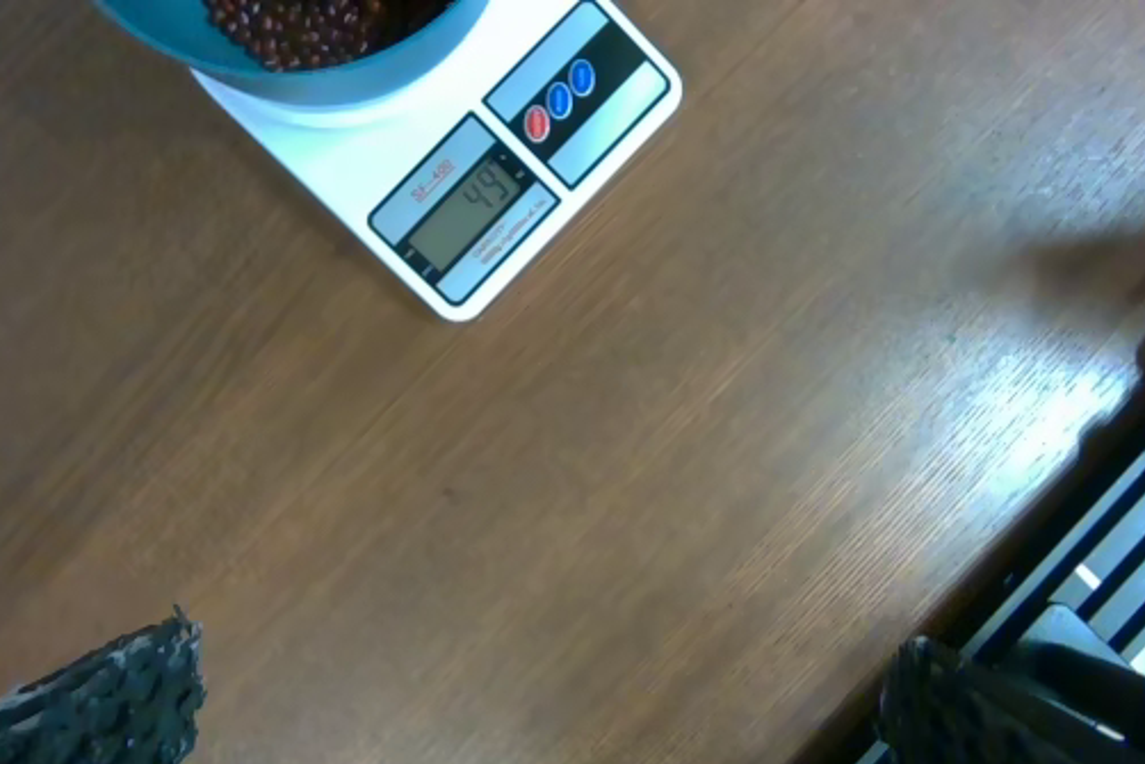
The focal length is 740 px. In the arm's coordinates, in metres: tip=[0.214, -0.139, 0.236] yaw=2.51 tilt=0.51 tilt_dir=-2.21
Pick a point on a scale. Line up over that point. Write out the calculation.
Scale: at (512, 192)
Going straight down, the gripper lands at: (553, 513)
Offset right in the picture ~ -0.019 m
Offset up in the picture ~ 0.143 m
Picture right, in the arm's axes = (cos(yaw), sin(yaw)) = (cos(2.51), sin(2.51)) = (-0.807, 0.590)
Picture up, in the arm's axes = (-sin(yaw), cos(yaw)) = (-0.590, -0.807)
Move = offset right * picture right + offset up * picture up = -0.019 * (-0.807, 0.590) + 0.143 * (-0.590, -0.807) = (-0.069, -0.127) m
Target = tip + move = (0.214, -0.139) + (-0.069, -0.127) = (0.145, -0.266) m
Length of the move = sqrt((-0.069)**2 + (-0.127)**2) = 0.145 m
Lined up before moving (within 0.02 m)? 0.145 >= 0.02, so no
